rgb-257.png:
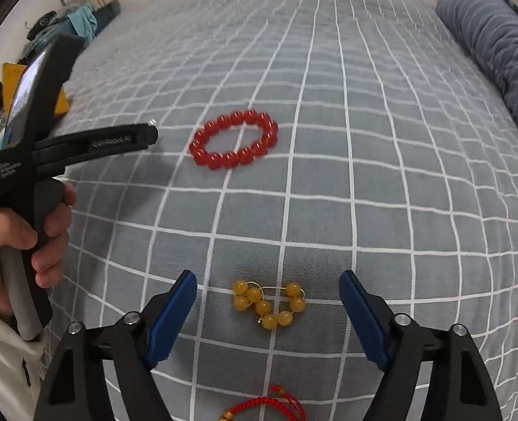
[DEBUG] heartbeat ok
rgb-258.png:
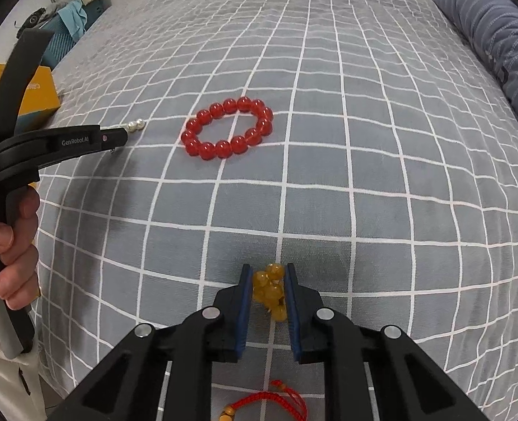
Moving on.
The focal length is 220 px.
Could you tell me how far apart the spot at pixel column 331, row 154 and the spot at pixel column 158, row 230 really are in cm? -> 14.6 centimetres.
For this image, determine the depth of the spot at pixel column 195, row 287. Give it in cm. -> 14.0 centimetres.
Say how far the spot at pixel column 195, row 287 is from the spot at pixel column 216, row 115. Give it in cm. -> 15.1 centimetres.
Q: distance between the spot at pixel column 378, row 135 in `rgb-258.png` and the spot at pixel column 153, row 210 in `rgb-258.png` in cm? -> 20.0 centimetres.
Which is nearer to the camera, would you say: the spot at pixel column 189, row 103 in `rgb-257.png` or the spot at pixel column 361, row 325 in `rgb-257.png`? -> The spot at pixel column 361, row 325 in `rgb-257.png`.
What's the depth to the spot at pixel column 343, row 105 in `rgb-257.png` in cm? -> 20.3 centimetres.
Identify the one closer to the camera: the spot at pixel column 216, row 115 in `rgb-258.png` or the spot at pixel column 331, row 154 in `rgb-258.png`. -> The spot at pixel column 331, row 154 in `rgb-258.png`.
